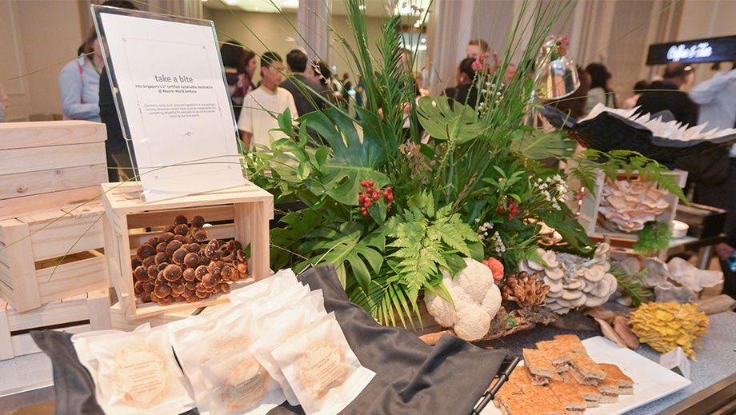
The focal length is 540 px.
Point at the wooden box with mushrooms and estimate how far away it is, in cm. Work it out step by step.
Pixel: (184, 247)
Edges: (109, 260), (267, 231)
Size in the image = √((267 - 109)² + (260 - 231)²) = 161 px
Physical size ≈ 28.0 cm
Depth = focal length × physical size / size in the image = 540 × 28.0 / 161 = 93.9 cm
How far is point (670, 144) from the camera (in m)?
1.29
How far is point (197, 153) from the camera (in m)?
0.90
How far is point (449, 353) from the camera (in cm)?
78.3
